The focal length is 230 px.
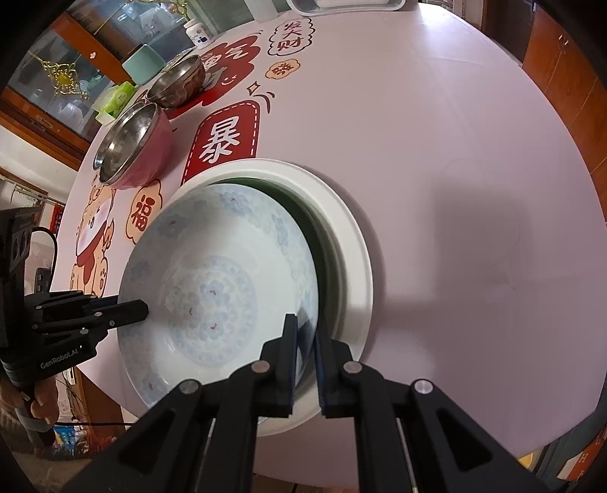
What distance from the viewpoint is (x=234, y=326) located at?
15.0 cm

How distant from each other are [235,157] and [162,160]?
0.107 m

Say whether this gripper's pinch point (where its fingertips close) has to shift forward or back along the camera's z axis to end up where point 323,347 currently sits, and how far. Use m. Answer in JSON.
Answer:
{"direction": "back", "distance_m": 0.039}

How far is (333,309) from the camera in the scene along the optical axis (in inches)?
5.47

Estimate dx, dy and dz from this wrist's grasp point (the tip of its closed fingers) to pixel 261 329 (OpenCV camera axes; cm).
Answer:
(-2.8, 0.7, 1.3)

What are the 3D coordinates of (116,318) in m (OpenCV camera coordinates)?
(-0.150, 0.046, 0.136)

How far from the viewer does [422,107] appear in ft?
0.562

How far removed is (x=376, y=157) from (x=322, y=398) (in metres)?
0.176

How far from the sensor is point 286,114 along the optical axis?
0.210m

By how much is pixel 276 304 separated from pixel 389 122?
0.185m

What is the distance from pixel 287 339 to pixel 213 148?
22.9 centimetres

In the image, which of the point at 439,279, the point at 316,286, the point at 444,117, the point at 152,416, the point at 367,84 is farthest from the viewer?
the point at 367,84

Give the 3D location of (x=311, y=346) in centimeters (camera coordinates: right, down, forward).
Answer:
(0.3, 4.2, 10.8)

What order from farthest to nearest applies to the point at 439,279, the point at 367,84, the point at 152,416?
the point at 367,84 > the point at 439,279 > the point at 152,416

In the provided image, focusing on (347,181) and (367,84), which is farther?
(367,84)

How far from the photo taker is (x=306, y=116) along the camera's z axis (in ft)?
0.663

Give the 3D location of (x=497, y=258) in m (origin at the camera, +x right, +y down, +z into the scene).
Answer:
(0.144, -0.002, 0.129)

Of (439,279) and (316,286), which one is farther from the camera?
(439,279)

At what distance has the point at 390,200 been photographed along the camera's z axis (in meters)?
0.161

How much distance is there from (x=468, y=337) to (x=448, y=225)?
82 millimetres

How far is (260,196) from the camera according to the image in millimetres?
143

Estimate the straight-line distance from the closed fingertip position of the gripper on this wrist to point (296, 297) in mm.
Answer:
17

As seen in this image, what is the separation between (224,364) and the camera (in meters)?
0.147

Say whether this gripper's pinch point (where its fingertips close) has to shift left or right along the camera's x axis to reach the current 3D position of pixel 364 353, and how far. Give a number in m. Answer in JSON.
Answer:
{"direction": "right", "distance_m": 0.039}

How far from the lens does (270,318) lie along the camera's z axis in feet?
0.465

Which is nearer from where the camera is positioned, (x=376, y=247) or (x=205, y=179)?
(x=376, y=247)

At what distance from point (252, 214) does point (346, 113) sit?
0.141 m
